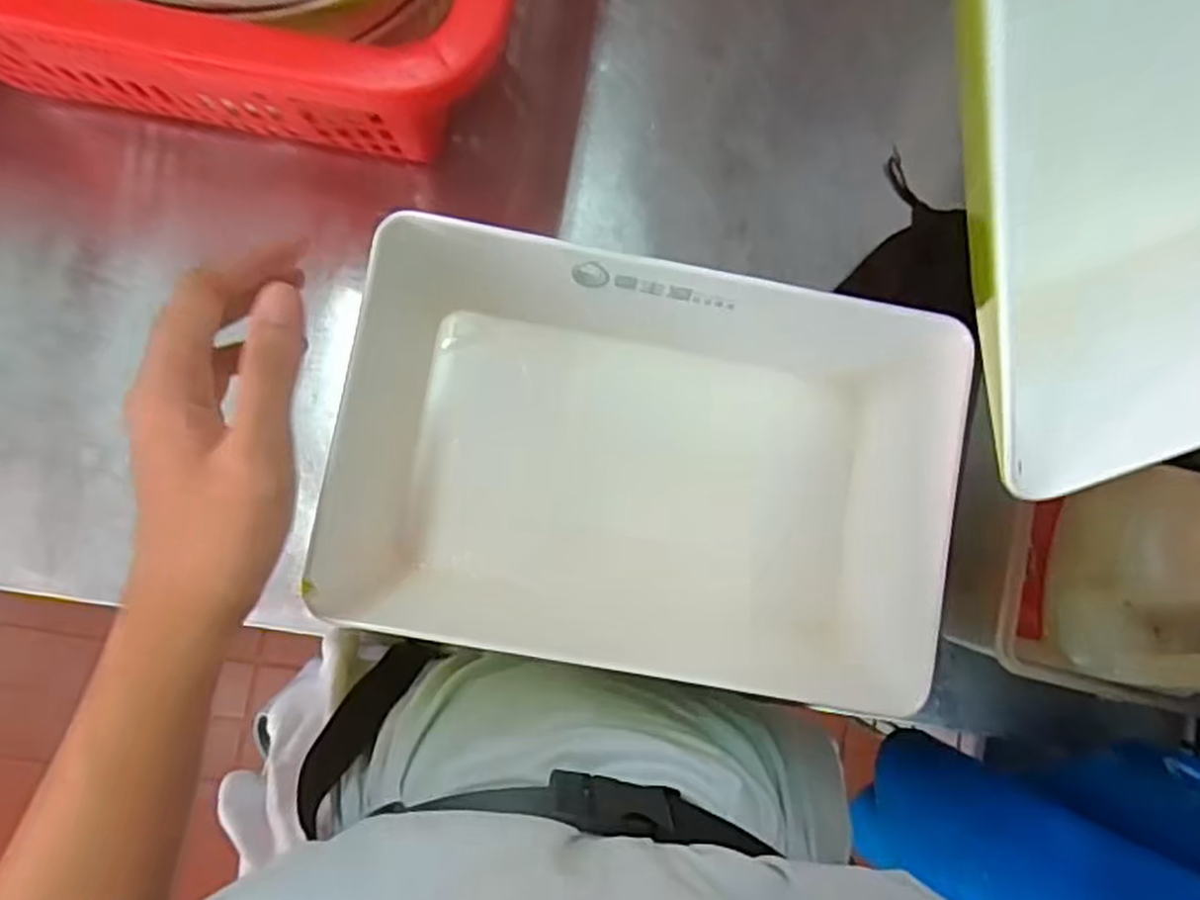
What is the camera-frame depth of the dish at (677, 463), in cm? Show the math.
Edges: (336, 412), (951, 517)
Real size across the view ≈ 32.8 cm
Size in pixels = √((951 − 336)² + (517 − 412)²) = 624 px
Focal length ≈ 780 px
Depth = focal length × real size ÷ size in pixels = 780 × 32.8 ÷ 624 = 41.0 cm
